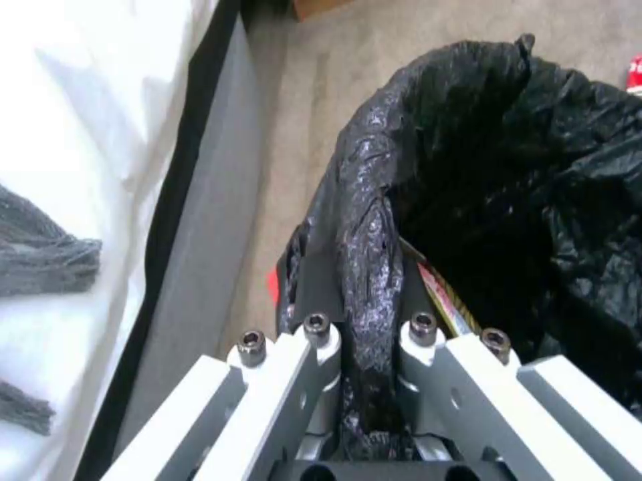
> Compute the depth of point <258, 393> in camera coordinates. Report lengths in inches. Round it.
I'd say 3 in.
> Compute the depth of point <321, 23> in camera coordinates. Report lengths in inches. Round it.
I'd say 44 in.
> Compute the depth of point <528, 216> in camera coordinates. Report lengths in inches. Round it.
I'd say 8 in.
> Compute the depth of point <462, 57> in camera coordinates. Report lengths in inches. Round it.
I'd say 6 in.
